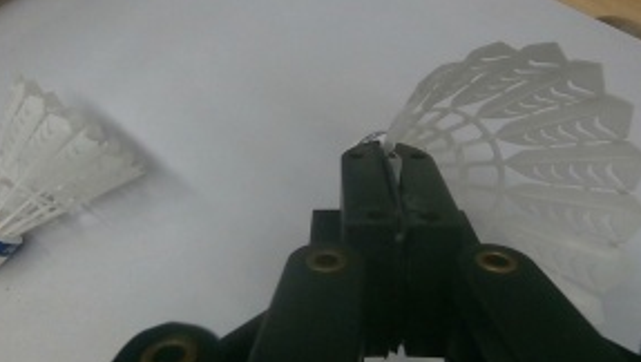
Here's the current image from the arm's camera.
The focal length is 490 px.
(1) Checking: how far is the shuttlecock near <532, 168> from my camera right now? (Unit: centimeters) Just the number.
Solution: 16.0
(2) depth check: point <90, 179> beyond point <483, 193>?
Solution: Yes
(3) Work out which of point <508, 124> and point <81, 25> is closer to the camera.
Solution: point <508, 124>
